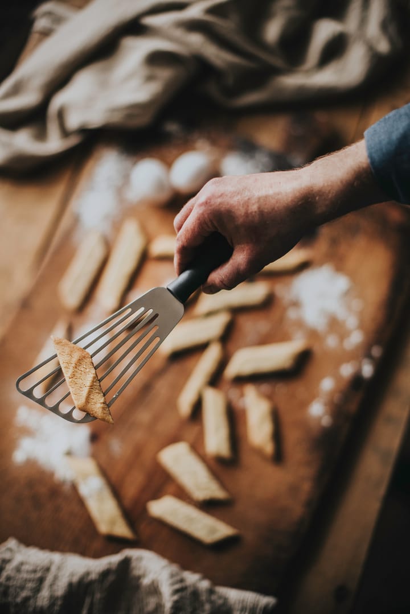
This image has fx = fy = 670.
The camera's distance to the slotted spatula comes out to 50.8 cm.
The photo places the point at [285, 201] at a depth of 50.8 cm.
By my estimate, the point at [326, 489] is 66.0 cm from the camera.
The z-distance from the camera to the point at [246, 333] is 72.9 cm.
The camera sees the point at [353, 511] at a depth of 65.8 cm.
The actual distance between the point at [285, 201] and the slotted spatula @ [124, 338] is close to 16.0 cm.
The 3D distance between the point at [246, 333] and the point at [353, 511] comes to 21.1 cm.
